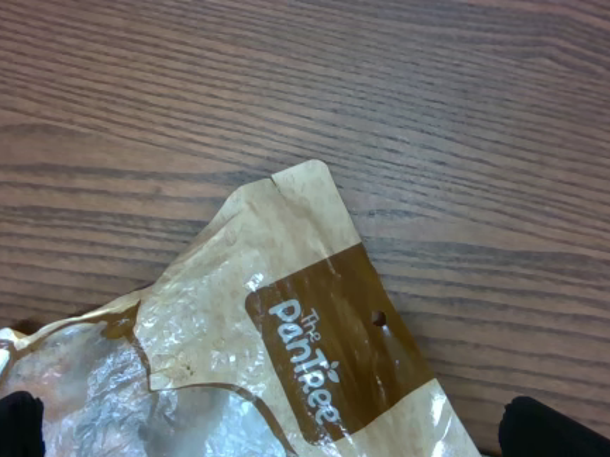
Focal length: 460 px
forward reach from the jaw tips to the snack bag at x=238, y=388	3.2 inches
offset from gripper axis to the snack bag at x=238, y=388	Left: 0.8 inches, then down: 2.5 inches
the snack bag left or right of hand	Left
